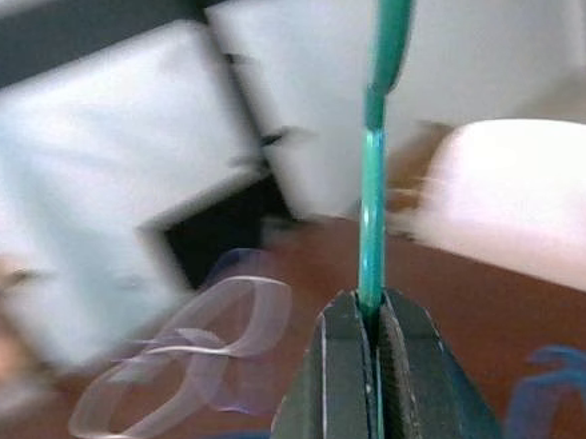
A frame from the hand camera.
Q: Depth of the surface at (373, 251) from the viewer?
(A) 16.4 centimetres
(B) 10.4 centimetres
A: (B)
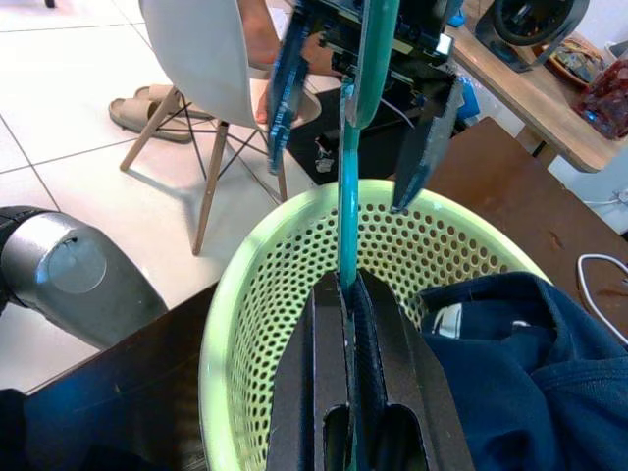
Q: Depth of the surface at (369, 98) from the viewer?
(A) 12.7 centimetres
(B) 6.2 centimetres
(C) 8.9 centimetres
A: (C)
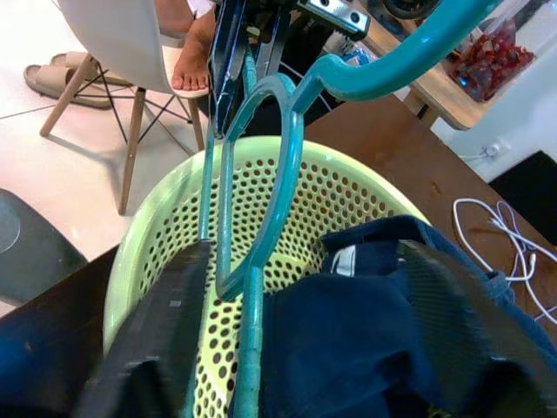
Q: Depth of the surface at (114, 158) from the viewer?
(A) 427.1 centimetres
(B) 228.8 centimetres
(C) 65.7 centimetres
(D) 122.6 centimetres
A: (D)
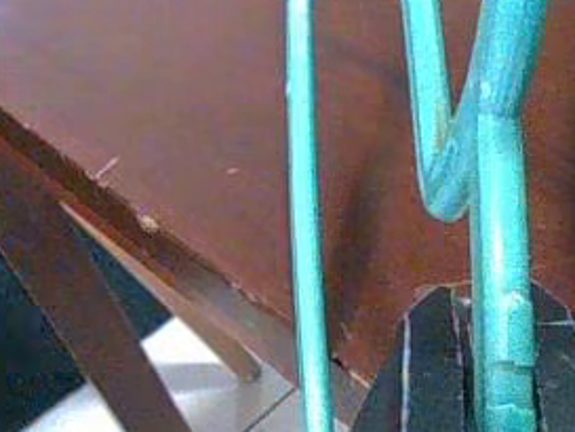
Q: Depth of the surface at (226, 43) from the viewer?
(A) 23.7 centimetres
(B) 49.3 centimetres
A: (A)
